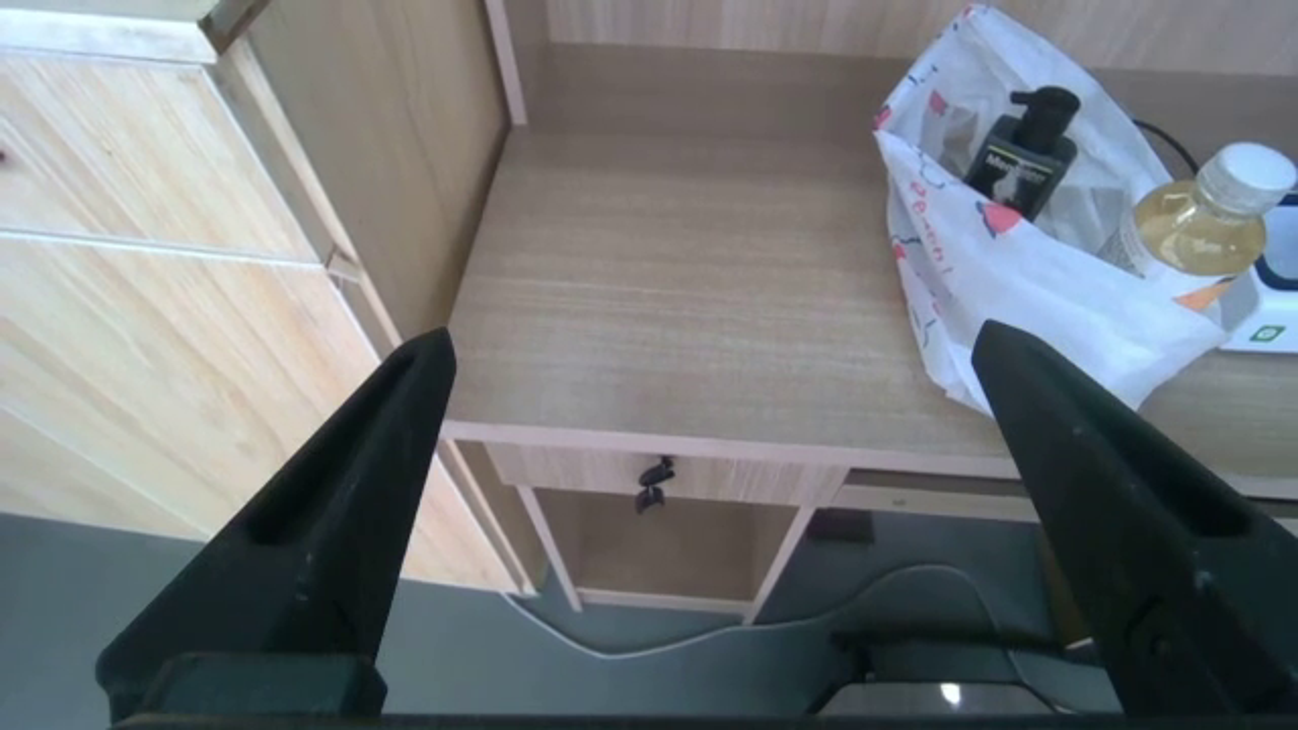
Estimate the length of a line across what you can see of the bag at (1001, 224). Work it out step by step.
True span ≈ 22.5 cm
Edge pixels: (896, 262), (1162, 168)
Apparent span = √((1162 − 896)² + (262 − 168)²) = 282 px
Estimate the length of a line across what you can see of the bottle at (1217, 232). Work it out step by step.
True span ≈ 6.3 cm
Edge pixels: (1170, 183), (1248, 265)
Apparent span = √((1248 − 1170)² + (265 − 183)²) = 113 px
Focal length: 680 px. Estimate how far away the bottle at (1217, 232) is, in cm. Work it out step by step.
Depth = focal length × true span ÷ apparent span = 680 × 6.3 ÷ 113 = 37.9 cm
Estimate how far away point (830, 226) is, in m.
0.573
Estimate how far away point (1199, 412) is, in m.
0.479
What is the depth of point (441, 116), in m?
0.512
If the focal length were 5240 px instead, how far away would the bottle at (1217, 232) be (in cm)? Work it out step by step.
Depth = focal length × true span ÷ apparent span = 5240 × 6.3 ÷ 113 = 292.1 cm
